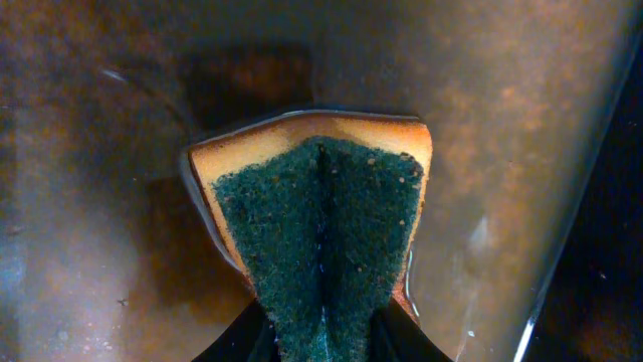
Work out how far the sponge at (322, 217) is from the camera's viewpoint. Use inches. Somewhere near 3.0 inches.
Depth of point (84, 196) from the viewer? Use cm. I'd say 8.1 centimeters.
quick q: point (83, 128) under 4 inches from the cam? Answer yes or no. yes
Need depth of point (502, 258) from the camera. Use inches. 4.5 inches or so.
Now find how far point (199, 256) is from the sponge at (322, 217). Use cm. Straight line: 4.0 centimeters.
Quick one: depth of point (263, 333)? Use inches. Somewhere near 2.6 inches.
